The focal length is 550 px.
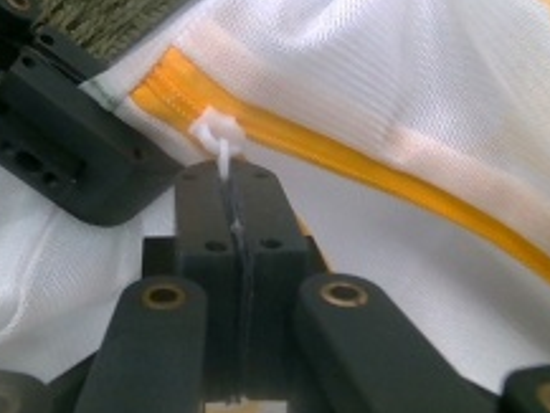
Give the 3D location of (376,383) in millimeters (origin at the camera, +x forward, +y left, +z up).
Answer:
(57, -9, -17)

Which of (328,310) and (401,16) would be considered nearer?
(328,310)

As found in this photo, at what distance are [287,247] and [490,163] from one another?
46 mm

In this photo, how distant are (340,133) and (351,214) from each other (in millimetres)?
58

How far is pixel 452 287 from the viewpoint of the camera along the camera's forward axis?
0.487 ft

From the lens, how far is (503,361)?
5.47 inches

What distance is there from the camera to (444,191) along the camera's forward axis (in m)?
0.105

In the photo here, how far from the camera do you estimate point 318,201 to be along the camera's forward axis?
0.530 feet

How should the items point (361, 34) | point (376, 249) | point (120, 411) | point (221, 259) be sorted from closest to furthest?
1. point (120, 411)
2. point (221, 259)
3. point (361, 34)
4. point (376, 249)

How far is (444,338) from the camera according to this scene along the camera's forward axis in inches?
5.68

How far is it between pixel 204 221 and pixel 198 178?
16mm

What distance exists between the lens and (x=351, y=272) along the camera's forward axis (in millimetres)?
155

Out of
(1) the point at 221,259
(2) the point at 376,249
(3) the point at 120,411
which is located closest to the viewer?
(3) the point at 120,411

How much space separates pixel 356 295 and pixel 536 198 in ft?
0.151

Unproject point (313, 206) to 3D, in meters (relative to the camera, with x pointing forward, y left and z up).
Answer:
(0.162, -0.010, 0.000)

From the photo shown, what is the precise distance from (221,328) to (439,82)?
61mm

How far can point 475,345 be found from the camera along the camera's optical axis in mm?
142

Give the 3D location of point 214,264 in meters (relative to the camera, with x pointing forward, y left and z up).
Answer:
(0.077, 0.009, -0.008)

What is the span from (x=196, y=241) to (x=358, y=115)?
4.1 centimetres

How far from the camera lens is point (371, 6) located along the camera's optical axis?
0.326ft

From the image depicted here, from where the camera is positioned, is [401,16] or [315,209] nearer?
[401,16]

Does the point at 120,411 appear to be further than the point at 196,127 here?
No

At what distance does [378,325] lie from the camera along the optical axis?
6.7 centimetres
